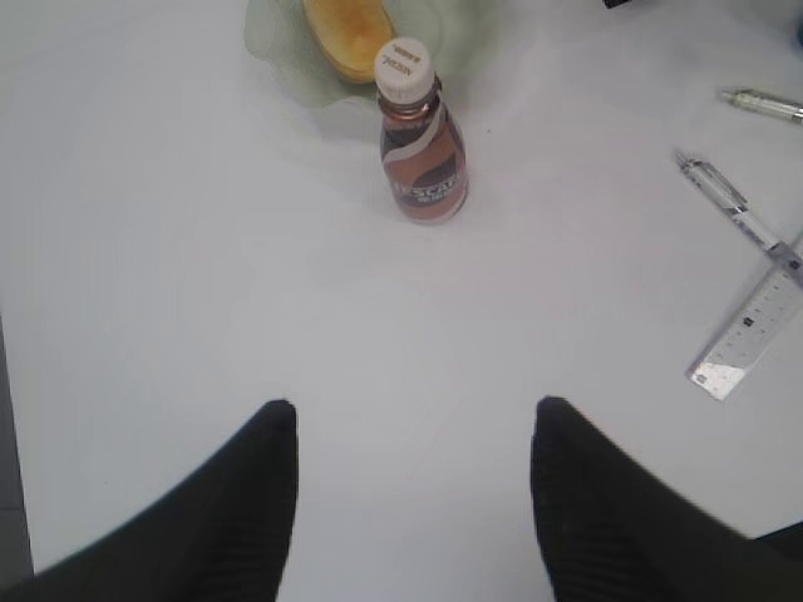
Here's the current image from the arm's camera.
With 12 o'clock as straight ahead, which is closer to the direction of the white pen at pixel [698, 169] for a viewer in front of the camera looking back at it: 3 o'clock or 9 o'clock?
9 o'clock.
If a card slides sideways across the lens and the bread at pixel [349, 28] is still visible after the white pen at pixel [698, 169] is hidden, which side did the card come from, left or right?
Right.
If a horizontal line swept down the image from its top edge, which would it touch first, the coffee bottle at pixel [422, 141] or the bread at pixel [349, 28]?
The bread.
